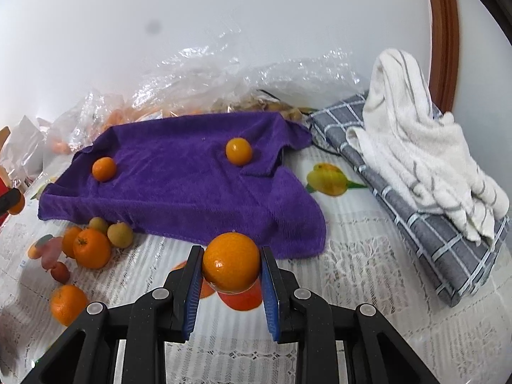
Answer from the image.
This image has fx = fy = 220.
### If someone blew on the white towel at (409, 160) from the side facing away from the middle of the photo, which way would it drift in the image, right or left?
left

### To centre the purple towel at (176, 186) in the photo, should the camera be panned left or right?
left

